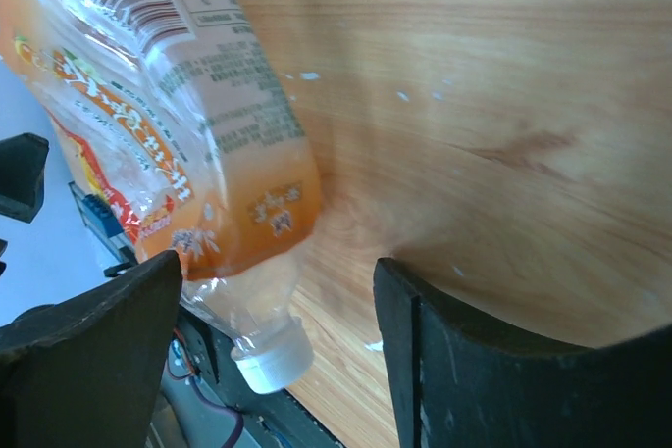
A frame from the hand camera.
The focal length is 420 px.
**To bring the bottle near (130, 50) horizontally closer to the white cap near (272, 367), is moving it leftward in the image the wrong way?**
yes

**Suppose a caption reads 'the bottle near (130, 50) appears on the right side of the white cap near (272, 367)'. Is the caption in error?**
yes

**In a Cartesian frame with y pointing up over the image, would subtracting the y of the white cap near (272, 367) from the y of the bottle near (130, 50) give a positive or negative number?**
positive

